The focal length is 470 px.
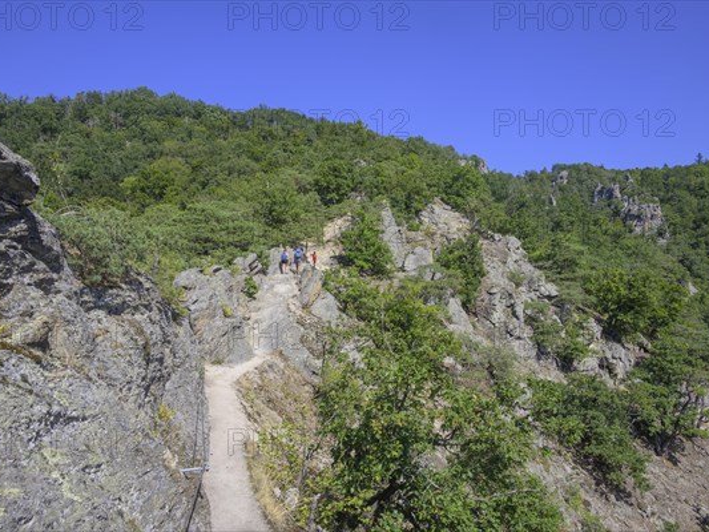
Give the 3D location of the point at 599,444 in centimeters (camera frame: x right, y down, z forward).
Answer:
(1507, 1101, 2912)

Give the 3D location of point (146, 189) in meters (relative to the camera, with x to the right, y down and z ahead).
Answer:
(-17.89, -6.60, 41.03)

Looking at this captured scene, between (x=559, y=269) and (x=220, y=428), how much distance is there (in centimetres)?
4253

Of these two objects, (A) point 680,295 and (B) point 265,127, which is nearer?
(A) point 680,295

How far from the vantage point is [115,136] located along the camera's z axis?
62.0 metres

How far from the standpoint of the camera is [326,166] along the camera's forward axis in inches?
1694

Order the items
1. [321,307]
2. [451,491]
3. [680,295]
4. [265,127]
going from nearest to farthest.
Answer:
[451,491]
[321,307]
[680,295]
[265,127]

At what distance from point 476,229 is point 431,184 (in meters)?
7.89

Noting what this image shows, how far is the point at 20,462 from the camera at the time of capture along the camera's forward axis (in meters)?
7.83

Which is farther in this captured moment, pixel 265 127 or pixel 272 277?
pixel 265 127

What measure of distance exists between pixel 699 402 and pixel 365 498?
4104 centimetres

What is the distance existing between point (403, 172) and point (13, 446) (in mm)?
45315

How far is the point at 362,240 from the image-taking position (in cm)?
3300

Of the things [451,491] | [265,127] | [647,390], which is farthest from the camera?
[265,127]

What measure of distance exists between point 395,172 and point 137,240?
37.6 metres

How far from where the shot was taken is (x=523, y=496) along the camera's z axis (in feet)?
37.4

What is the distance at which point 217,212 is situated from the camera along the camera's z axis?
30421mm

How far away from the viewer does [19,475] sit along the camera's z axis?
7652mm

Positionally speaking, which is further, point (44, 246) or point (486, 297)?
point (486, 297)

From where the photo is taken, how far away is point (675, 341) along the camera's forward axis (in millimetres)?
38318

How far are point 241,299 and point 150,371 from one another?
1177 centimetres

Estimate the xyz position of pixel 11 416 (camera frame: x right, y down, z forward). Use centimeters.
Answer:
(-581, 255, 807)

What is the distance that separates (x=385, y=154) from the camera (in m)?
58.2
